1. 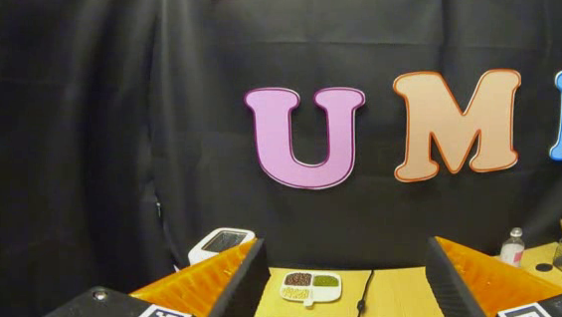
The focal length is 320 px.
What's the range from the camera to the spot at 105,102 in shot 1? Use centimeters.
74.2 cm
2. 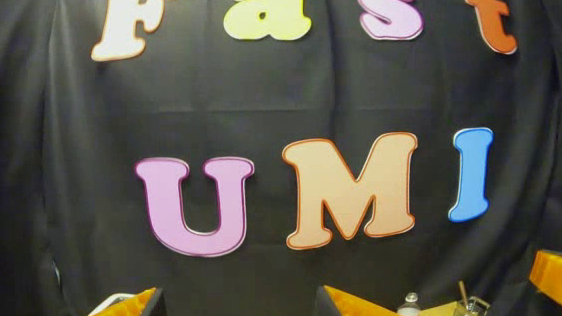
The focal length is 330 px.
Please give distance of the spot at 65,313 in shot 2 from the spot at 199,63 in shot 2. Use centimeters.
94.7 cm
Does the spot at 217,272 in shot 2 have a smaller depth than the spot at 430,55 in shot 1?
no
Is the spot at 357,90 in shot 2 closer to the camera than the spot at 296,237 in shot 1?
yes
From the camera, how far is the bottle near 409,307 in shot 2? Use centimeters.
66.3 cm
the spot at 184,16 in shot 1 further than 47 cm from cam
yes
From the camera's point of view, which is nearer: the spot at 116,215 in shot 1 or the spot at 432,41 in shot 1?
the spot at 432,41 in shot 1
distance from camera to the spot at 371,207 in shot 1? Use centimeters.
79.4 cm
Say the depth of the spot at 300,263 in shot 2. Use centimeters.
77.7 cm
